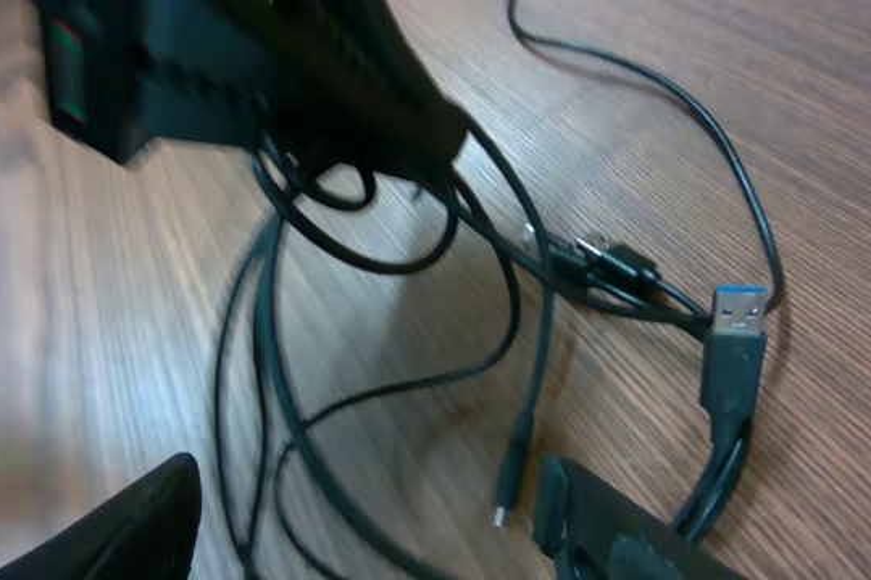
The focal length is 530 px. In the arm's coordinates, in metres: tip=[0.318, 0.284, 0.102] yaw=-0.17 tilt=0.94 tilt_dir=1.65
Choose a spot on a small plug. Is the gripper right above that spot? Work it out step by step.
Small plug: at (515, 459)
Spot straight below the gripper: (477, 517)
Error right in the picture ≈ 0.016 m
Error up in the picture ≈ 0.019 m
Picture right, in the arm's axes = (cos(yaw), sin(yaw)) = (cos(-0.17), sin(-0.17)) = (0.986, -0.169)
Picture up, in the arm's axes = (-sin(yaw), cos(yaw)) = (0.169, 0.986)
Move = error right · picture right + error up · picture up = 0.016 · (0.986, -0.169) + 0.019 · (0.169, 0.986) = (0.019, 0.016) m
Goal = tip + move = (0.318, 0.284) + (0.019, 0.016) = (0.337, 0.300) m
Distance to move = √(0.019² + 0.016²) = 0.025 m
Lined up (within 0.02 m)? 0.025 ≥ 0.02, so no
